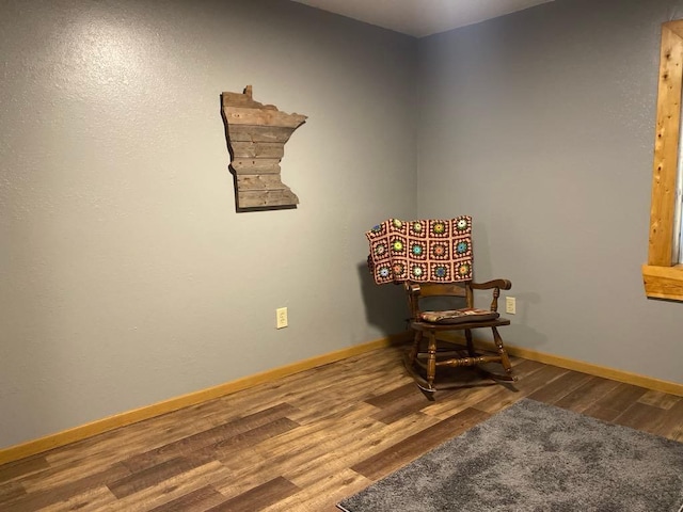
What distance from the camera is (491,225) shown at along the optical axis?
3508 mm

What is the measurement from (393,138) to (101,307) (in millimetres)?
2186

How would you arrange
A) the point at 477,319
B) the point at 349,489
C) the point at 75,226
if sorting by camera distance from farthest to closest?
the point at 477,319 → the point at 75,226 → the point at 349,489

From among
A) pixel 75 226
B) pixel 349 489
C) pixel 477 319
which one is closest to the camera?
pixel 349 489

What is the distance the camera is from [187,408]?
2766 mm

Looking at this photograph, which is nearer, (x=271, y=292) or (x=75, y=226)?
(x=75, y=226)

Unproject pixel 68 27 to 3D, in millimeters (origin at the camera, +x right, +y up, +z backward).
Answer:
(-1168, 981, -2273)

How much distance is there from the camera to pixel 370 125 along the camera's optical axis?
139 inches

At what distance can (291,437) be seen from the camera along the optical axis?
2.40 meters

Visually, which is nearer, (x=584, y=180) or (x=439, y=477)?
(x=439, y=477)

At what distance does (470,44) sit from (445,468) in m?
2.67

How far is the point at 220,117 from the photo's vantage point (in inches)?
110

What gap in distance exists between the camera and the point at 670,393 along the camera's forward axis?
9.12ft

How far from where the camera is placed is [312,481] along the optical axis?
2.03m

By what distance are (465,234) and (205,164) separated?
5.14ft

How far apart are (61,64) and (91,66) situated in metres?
0.12

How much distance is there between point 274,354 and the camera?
3125 millimetres

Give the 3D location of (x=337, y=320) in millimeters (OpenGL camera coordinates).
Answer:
(-24, -419, -3447)

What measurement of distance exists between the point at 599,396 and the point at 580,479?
93 cm

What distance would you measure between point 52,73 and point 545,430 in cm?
265

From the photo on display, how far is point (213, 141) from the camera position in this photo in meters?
2.78

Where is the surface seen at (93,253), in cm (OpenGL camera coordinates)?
(-113, 1, -242)

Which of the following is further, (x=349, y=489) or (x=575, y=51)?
(x=575, y=51)
